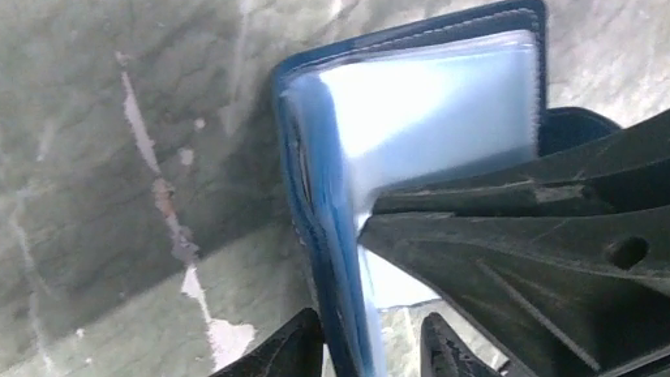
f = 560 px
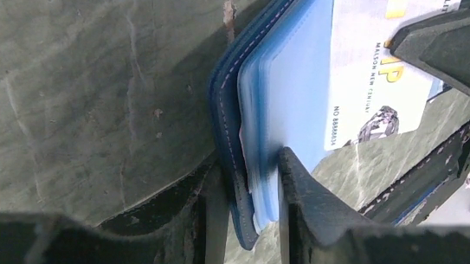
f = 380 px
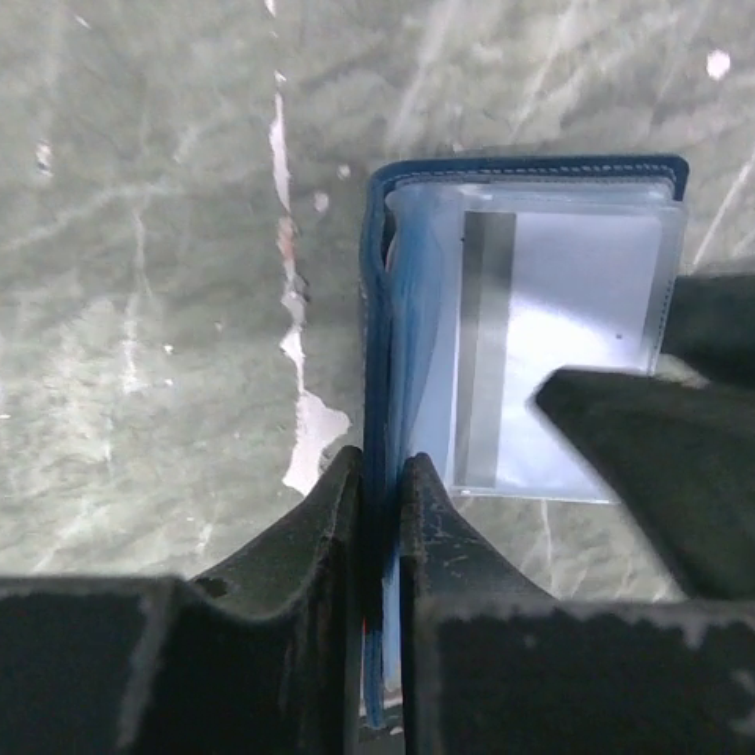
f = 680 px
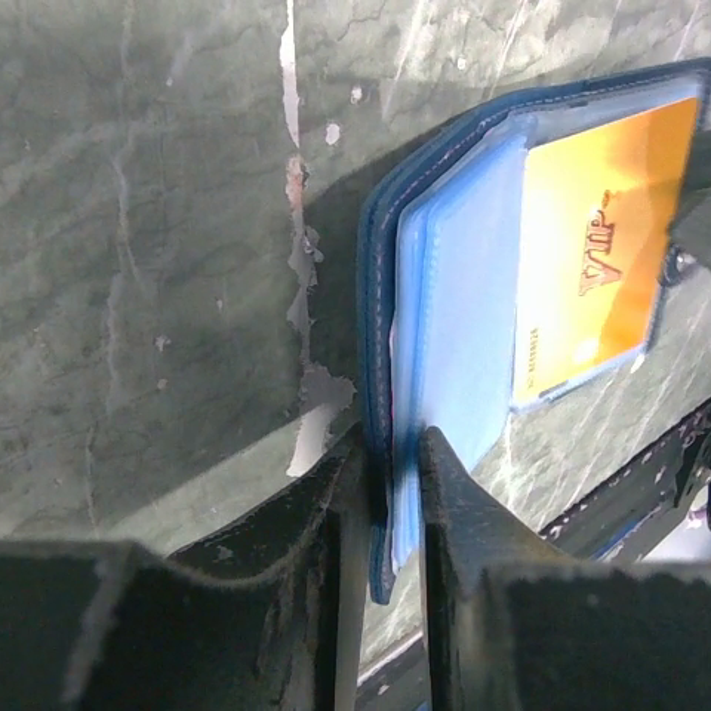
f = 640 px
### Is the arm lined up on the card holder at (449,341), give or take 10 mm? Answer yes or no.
No.

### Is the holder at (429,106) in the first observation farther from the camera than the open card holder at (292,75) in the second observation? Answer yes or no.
Yes.

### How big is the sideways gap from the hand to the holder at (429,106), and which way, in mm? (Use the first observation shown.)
16 mm to the right.

